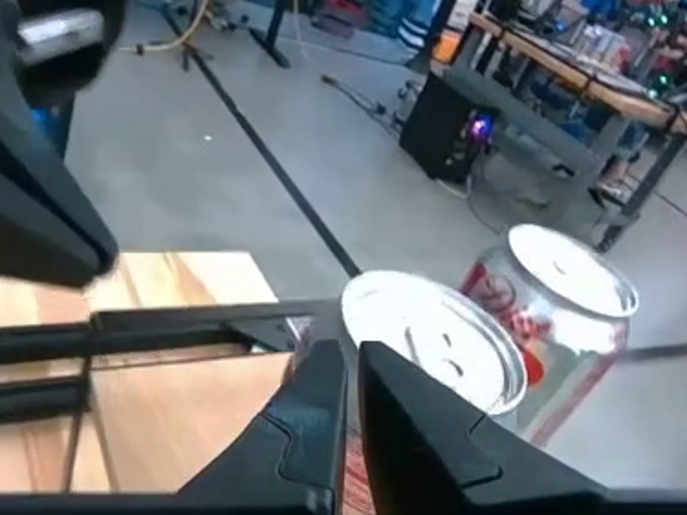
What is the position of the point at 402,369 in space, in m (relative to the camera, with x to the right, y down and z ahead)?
(0.009, 0.017, 0.091)

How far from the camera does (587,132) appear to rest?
3231mm

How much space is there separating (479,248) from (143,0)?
2.805 meters

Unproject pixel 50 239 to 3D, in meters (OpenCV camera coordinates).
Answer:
(-0.065, -0.004, 0.128)

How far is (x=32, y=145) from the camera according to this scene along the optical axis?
0.139m

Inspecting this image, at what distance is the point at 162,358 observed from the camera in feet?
1.504

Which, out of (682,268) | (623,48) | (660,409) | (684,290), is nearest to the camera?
(660,409)

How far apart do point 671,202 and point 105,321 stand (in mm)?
4787

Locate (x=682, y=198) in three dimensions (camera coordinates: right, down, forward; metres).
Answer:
(2.438, -0.421, 4.444)

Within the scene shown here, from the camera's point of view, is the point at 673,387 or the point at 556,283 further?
the point at 673,387

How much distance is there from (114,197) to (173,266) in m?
1.671

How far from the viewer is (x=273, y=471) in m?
0.060

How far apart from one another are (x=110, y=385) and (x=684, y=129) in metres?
3.254

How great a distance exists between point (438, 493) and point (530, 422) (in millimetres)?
190

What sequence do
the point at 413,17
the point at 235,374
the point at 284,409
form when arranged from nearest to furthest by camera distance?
the point at 284,409 < the point at 235,374 < the point at 413,17

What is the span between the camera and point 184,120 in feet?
9.322

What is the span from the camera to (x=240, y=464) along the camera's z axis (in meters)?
0.061

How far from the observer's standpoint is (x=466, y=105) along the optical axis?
3.188m

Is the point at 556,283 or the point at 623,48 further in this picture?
the point at 623,48

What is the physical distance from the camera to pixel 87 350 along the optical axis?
1.432 ft

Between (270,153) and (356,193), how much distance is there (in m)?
0.465

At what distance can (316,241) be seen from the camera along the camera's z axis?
7.749 ft
